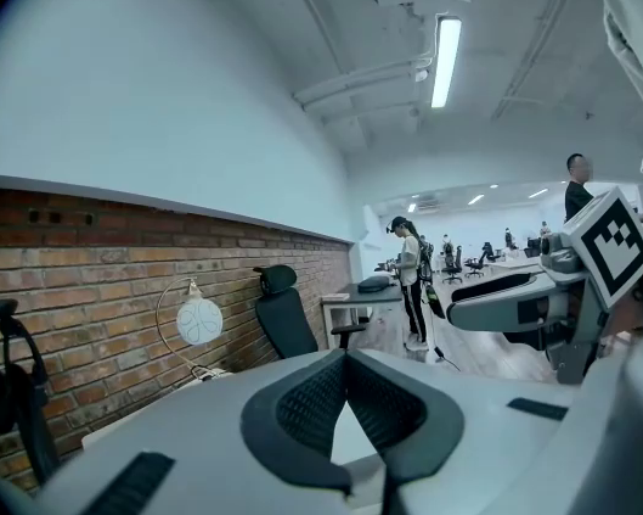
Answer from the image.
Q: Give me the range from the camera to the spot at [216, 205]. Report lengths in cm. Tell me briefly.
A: Around 73 centimeters.
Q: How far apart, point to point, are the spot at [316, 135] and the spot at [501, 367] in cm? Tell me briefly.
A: Somewhere around 306 centimeters.
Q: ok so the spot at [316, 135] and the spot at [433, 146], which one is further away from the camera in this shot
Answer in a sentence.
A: The spot at [433, 146] is deeper.
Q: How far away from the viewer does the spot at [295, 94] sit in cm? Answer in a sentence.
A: The depth is 143 centimeters.
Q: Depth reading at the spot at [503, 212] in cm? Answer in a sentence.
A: It's 357 centimeters away.
